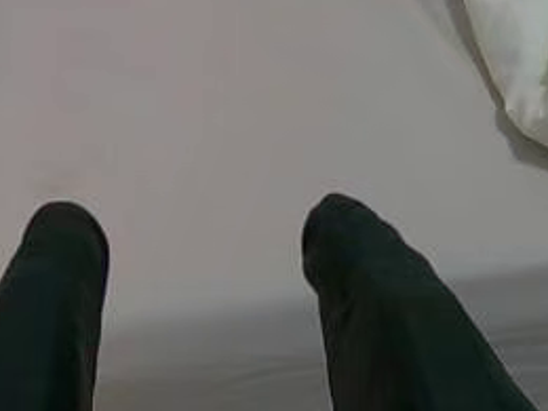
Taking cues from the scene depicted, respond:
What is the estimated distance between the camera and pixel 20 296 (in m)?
0.081

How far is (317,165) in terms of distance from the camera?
1.851 ft

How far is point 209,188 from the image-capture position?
55.0 centimetres

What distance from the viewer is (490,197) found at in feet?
1.825

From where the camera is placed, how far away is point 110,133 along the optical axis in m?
0.574

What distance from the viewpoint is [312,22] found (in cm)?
64.8

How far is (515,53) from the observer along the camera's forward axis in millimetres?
584

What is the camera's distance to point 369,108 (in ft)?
1.954

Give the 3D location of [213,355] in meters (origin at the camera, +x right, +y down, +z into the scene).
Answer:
(-0.036, 0.085, 0.510)

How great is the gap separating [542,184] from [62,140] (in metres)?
0.306

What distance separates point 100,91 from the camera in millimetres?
598

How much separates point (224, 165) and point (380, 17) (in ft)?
0.603

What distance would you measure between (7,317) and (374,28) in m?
0.594

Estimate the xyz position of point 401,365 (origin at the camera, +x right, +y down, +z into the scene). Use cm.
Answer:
(1.0, 1.3, 7.6)

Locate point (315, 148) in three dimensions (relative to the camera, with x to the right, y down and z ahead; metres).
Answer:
(0.026, -0.038, 0.573)

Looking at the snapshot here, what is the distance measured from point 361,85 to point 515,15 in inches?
4.36
